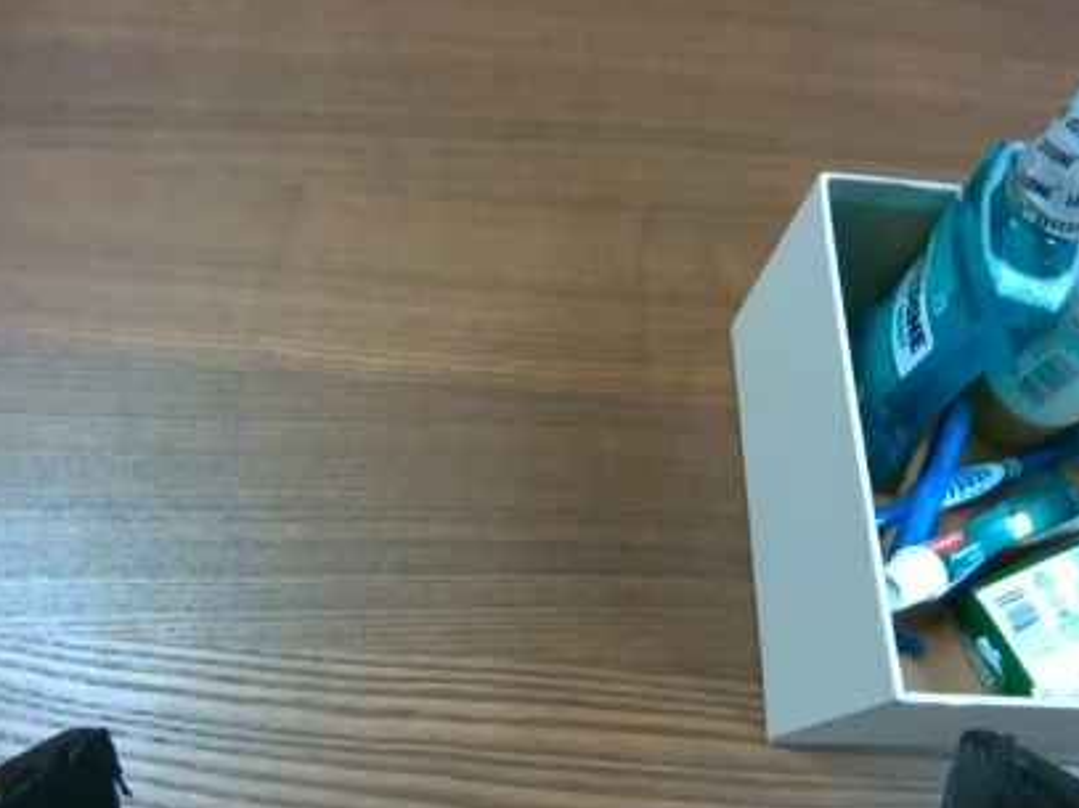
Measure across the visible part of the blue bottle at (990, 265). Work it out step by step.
True span ≈ 4.9 cm
Edge pixels: (938, 223), (1056, 318)
Span in pixels = sqrt((1056 - 938)^2 + (318 - 223)^2) = 151 px
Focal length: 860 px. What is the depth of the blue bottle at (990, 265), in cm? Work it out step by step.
Depth = focal length * true span / span in pixels = 860 * 4.9 / 151 = 27.9 cm
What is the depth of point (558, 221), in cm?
41.0
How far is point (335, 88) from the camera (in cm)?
43.0
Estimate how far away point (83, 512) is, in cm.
33.0
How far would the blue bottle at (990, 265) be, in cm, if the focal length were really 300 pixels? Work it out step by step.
Depth = focal length * true span / span in pixels = 300 * 4.9 / 151 = 9.7 cm
